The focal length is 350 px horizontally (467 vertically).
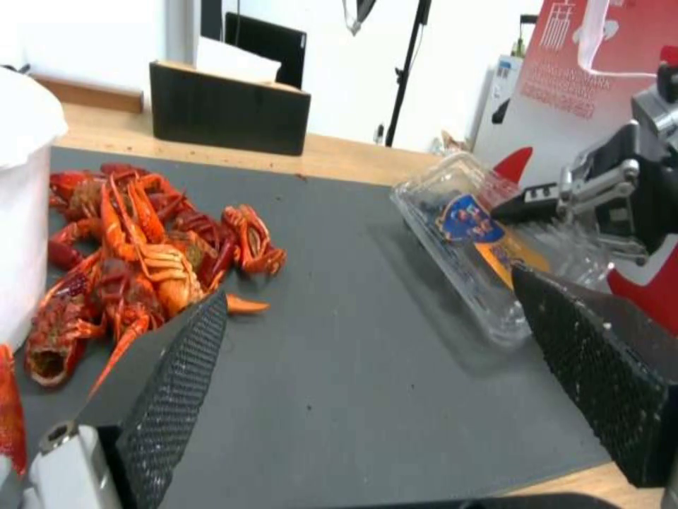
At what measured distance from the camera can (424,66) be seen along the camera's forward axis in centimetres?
263.6

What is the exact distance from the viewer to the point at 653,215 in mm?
259

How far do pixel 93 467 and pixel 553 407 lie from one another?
0.910ft

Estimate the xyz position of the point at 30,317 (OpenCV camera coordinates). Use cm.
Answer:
(-16.9, 2.4, 18.4)

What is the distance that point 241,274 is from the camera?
28.4 centimetres

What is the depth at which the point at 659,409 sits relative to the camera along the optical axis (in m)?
0.068

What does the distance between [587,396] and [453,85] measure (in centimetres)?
281.3

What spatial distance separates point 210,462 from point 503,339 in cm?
21.7

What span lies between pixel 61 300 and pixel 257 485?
13.2cm

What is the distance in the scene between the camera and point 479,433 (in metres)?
0.216

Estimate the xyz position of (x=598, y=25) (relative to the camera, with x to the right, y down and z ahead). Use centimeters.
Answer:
(25.6, -17.4, 33.8)

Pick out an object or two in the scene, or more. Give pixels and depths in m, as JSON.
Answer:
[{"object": "tilted container", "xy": [470, 247], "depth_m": 0.322}]

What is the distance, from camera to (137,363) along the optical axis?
0.262ft

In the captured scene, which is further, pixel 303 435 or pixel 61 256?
pixel 61 256

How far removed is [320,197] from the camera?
45.0 centimetres

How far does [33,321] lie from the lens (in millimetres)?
174

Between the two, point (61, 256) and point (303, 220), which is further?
point (303, 220)

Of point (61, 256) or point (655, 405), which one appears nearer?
point (655, 405)
